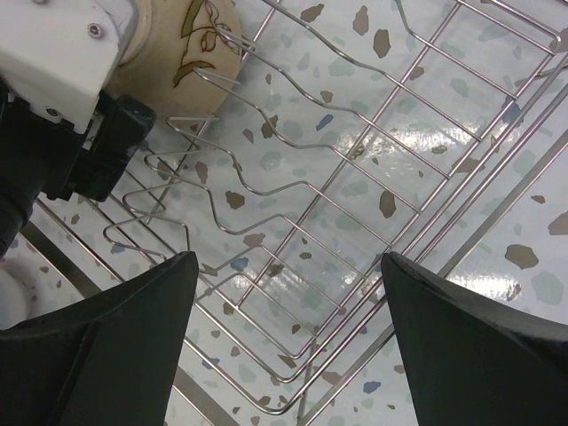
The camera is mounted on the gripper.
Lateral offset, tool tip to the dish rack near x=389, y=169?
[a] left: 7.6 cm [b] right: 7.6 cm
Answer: [b]
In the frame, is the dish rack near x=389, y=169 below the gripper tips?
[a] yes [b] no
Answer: [b]
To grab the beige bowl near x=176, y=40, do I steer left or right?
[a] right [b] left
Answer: [b]
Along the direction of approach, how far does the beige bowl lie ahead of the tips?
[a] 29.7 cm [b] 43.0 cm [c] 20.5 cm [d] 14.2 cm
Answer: [d]
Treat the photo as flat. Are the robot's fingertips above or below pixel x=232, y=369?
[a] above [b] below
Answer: [a]
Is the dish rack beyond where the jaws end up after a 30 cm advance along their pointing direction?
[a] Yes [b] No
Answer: [b]
